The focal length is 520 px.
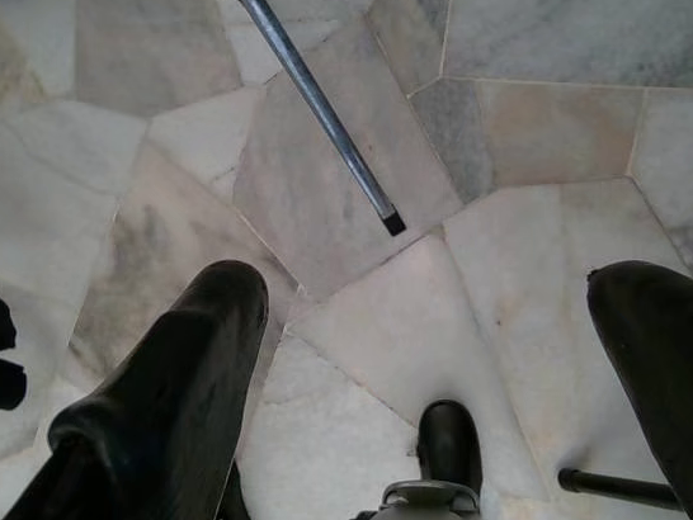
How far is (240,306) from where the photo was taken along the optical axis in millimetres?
88

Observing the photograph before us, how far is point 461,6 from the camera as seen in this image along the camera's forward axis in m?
0.689

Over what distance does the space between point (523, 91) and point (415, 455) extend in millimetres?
488

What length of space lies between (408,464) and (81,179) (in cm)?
64.3

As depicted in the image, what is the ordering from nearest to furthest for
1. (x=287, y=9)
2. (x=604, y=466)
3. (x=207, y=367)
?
(x=207, y=367) → (x=604, y=466) → (x=287, y=9)

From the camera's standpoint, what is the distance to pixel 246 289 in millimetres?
94

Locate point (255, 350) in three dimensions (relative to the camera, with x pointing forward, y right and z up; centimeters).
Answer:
(10.0, -1.8, -1.8)

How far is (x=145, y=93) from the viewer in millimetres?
791

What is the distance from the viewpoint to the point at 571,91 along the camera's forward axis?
2.131 ft

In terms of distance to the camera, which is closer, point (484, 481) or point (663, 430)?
point (663, 430)

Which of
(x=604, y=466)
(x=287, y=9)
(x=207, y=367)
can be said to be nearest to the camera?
(x=207, y=367)

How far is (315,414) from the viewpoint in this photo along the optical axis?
672mm

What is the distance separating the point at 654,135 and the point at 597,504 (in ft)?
1.463

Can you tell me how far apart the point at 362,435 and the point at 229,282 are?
0.607m

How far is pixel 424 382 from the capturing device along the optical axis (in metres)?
0.647

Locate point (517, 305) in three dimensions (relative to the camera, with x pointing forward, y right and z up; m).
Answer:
(0.635, 0.212, -0.056)

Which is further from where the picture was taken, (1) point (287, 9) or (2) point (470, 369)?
(1) point (287, 9)

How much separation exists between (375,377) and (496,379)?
151 millimetres

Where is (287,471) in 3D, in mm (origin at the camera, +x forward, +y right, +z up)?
(670, -76, -273)

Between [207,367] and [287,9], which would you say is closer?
[207,367]

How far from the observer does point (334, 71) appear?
2.362 feet

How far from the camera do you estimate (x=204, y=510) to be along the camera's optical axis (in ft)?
0.248

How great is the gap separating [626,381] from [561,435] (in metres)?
0.581
